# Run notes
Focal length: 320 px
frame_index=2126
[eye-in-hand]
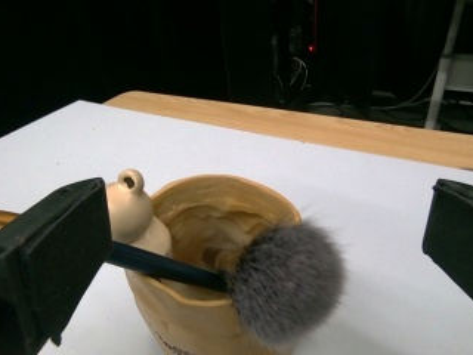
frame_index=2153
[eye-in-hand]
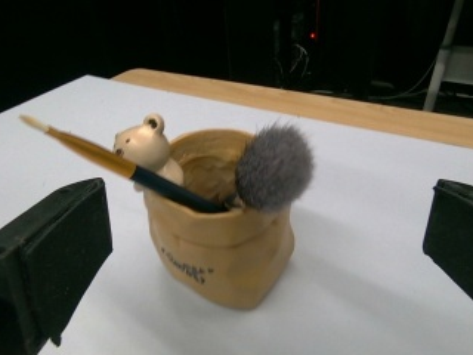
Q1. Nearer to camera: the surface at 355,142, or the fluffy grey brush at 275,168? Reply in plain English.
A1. The fluffy grey brush at 275,168, it seems.

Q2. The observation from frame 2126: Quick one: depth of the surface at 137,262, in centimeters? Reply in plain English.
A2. Its depth is about 11.1 cm.

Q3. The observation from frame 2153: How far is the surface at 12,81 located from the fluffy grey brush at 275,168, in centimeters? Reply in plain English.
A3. Just about 120.0 cm.

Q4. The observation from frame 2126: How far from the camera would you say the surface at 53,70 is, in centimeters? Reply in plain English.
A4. Looks like 109.1 cm.

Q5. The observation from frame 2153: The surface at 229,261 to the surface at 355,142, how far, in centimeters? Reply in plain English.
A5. Best guess: 19.6 cm.

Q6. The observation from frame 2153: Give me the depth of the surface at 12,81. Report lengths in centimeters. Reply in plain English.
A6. It's 100.4 cm away.

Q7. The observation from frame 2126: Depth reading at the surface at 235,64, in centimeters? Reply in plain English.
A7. Somewhere near 135.6 cm.

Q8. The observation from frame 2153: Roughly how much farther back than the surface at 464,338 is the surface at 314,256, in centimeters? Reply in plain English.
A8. Roughly 4.9 cm.

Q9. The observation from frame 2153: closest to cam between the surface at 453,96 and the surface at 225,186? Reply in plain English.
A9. Looks like the surface at 225,186.

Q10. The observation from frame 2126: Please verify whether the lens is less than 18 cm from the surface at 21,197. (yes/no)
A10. No.

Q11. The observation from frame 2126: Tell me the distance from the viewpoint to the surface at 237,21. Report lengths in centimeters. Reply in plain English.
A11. 127.6 cm.

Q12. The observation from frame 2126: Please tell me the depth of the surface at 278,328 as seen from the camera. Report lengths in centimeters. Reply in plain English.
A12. Depth: 5.6 cm.

